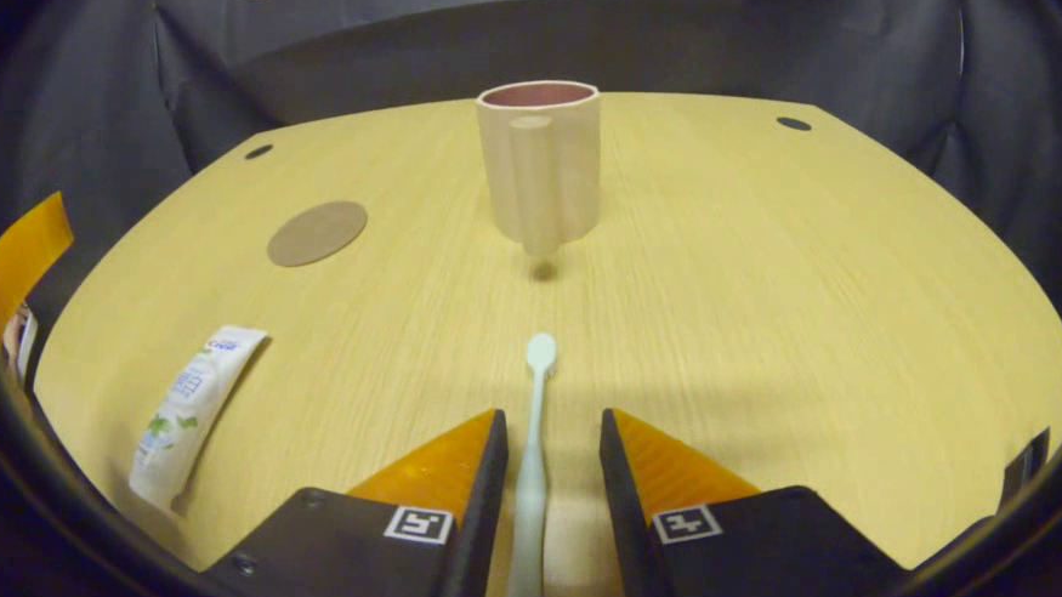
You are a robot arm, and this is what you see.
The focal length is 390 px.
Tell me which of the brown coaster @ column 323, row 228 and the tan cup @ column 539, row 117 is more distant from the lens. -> brown coaster
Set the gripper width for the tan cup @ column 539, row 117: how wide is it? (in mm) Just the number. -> 68
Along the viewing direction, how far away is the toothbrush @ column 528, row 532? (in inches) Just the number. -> 4.0
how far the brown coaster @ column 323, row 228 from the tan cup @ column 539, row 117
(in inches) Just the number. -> 8.1
